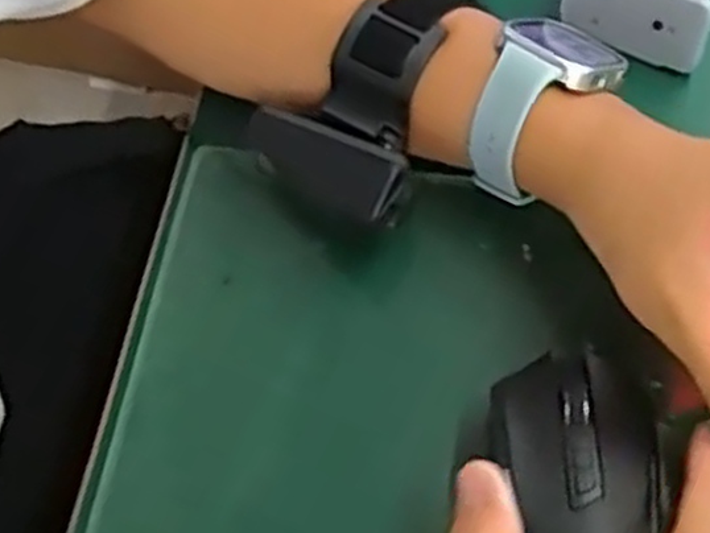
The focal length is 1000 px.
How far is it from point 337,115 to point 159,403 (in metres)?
0.142

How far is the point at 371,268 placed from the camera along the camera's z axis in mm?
442

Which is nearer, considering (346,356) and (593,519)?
(593,519)

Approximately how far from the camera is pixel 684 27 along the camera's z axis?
0.421 metres

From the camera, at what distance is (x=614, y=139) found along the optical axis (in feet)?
1.120

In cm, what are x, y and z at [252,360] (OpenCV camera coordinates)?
(-4.2, 4.0, 44.0)

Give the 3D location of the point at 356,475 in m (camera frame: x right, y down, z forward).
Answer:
(0.002, 0.088, 0.428)

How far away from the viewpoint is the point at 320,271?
444mm

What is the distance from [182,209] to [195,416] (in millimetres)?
88

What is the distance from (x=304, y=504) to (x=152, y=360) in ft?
0.288

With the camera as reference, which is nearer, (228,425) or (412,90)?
(412,90)

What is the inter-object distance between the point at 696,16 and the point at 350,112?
157mm

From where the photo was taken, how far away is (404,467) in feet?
1.401

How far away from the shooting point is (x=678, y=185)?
1.056ft

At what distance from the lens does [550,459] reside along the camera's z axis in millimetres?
355

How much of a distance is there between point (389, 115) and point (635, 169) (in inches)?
3.99

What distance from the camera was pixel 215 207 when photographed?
44.8 cm

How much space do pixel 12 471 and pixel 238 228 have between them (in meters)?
0.152

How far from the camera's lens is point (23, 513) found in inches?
18.68

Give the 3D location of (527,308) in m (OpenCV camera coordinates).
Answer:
(0.074, 0.018, 0.426)
